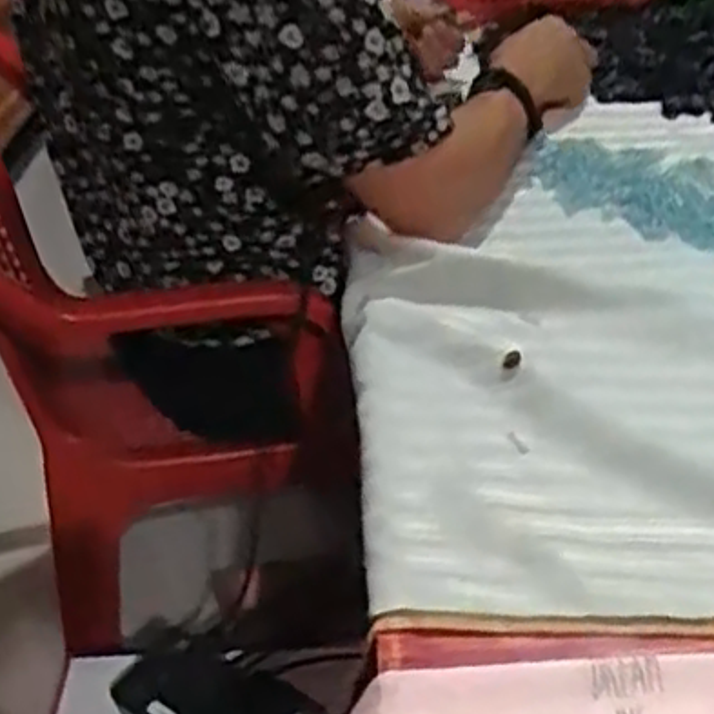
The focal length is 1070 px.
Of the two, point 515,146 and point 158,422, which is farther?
point 158,422

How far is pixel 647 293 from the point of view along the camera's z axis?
718 mm

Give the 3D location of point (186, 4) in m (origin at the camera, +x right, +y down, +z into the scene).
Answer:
(-0.104, -0.218, 0.701)

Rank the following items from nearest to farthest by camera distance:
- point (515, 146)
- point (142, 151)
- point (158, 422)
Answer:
point (142, 151)
point (515, 146)
point (158, 422)

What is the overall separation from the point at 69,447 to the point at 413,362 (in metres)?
0.398

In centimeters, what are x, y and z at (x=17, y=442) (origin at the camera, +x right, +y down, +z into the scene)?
(-45.3, 11.7, 148.5)

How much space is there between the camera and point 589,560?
0.544 metres

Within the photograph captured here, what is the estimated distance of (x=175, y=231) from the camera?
827mm

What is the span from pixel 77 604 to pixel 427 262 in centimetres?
54.7

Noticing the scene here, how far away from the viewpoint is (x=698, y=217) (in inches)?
31.43

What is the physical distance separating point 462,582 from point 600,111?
1.857 feet

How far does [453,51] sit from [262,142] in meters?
0.304

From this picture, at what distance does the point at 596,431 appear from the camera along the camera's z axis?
0.610m

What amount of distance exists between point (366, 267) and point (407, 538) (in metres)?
0.254

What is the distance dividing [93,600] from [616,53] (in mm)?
735

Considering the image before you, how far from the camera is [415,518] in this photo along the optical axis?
57.9 centimetres

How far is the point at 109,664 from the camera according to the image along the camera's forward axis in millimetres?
894

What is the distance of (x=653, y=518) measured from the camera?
0.557 meters

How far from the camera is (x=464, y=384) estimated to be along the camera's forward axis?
656 millimetres

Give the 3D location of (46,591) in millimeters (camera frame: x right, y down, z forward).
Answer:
(-350, 267, 1238)

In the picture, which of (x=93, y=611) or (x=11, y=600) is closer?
(x=93, y=611)

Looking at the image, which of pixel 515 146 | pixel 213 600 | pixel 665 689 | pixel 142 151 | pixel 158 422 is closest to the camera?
pixel 665 689
